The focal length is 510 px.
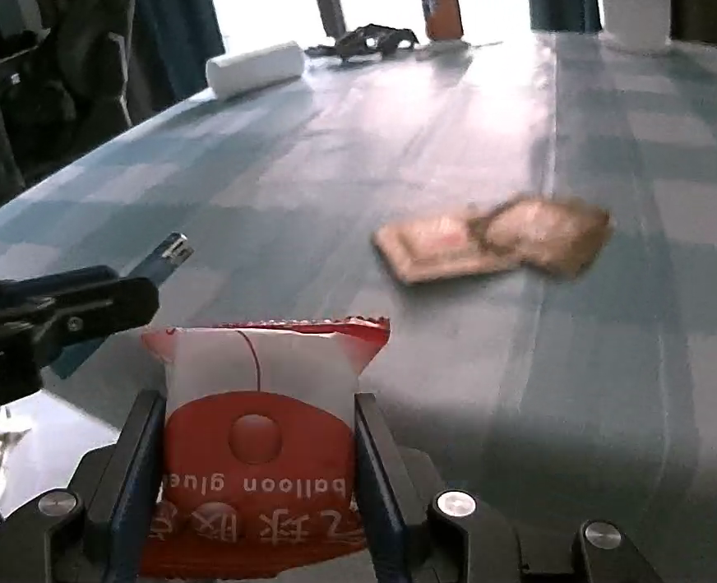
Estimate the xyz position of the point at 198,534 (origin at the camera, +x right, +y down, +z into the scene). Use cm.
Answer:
(-3.1, 5.1, 9.2)

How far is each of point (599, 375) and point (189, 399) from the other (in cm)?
14.0

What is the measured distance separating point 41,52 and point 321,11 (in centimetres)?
108.1

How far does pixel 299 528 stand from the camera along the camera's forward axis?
96mm

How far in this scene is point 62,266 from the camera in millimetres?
289

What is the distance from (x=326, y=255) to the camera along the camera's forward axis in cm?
25.8

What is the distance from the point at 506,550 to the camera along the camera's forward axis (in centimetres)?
6.9

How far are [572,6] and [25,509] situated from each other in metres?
1.540

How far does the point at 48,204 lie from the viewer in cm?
39.3

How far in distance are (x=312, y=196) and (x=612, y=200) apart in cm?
18.7

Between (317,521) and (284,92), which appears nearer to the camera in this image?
(317,521)

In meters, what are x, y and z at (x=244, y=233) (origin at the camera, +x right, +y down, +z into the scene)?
(-0.066, -0.034, 0.290)

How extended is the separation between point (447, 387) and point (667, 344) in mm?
92

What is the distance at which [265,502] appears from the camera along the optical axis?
0.096 metres

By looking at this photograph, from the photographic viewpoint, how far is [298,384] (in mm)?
109

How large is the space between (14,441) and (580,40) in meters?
1.226

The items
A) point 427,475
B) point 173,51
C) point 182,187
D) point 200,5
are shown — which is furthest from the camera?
point 173,51

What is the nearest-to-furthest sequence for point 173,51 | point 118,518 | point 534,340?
point 118,518 → point 534,340 → point 173,51

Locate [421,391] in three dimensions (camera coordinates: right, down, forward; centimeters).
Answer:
(2.3, 3.5, 17.4)

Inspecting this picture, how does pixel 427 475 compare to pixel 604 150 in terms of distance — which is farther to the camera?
pixel 604 150

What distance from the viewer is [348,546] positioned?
10.0cm

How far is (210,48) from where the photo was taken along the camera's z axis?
1730 mm

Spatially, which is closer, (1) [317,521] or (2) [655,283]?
(1) [317,521]
